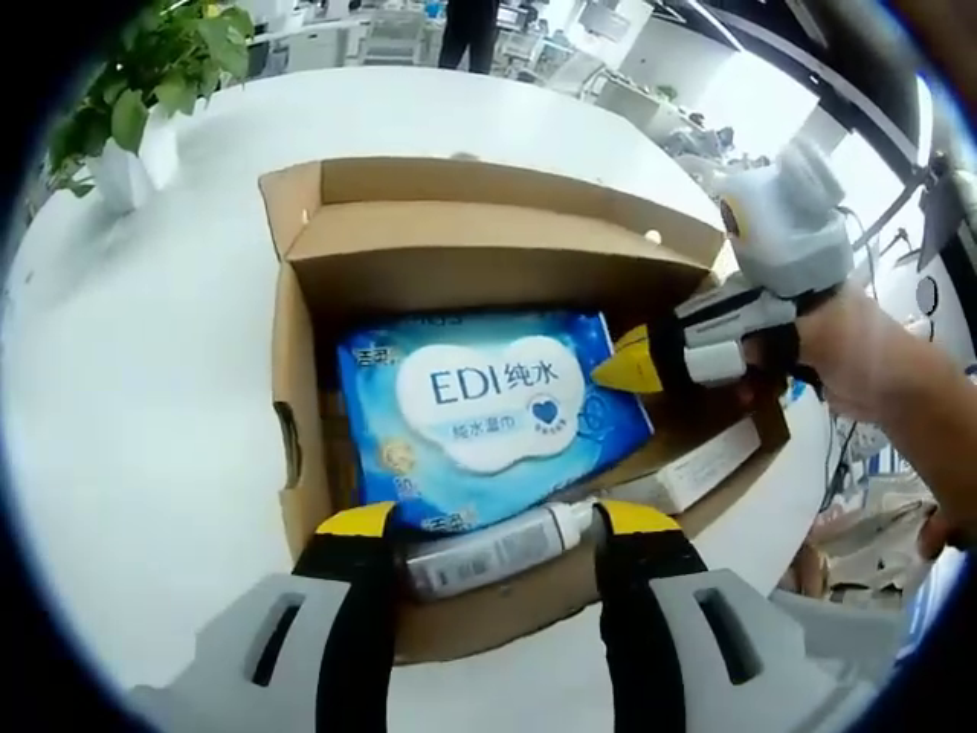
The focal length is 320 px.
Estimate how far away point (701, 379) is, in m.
0.143
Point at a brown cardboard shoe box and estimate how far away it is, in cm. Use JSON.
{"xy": [382, 237], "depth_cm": 13.7}
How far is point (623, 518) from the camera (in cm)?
9.3
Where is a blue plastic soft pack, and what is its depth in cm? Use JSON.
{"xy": [480, 416], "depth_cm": 16.0}
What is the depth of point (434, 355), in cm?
16.5
